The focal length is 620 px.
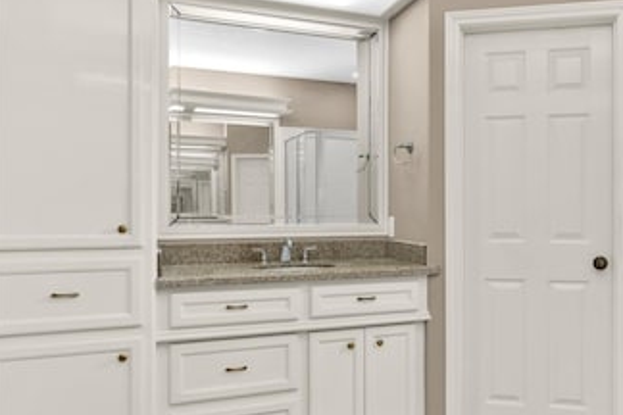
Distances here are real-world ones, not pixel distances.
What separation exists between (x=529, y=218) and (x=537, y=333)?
0.54 m

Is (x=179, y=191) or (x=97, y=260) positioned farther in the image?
(x=179, y=191)

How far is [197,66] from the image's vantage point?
3215 millimetres

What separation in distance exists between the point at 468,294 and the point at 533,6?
4.43ft

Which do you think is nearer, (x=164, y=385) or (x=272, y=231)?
(x=164, y=385)

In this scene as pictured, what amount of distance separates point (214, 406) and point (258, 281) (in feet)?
1.77

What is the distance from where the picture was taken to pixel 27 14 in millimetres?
2375

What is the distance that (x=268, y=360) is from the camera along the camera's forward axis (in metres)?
2.68

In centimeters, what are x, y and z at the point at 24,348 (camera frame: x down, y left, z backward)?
(50, 99, -235)

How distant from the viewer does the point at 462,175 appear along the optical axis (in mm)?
2833

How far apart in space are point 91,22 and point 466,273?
72.7 inches

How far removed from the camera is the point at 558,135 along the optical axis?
106 inches

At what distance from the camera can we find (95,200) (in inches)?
95.4

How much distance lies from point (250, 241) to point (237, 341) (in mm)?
695

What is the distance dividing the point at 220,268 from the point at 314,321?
56 cm

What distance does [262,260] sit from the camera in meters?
3.18

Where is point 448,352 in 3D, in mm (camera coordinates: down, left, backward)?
(677, -642, -2797)

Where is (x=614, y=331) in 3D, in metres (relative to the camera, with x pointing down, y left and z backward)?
(0.55, -1.35, -2.57)

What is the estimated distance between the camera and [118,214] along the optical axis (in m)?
2.44

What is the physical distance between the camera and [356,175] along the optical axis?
133 inches
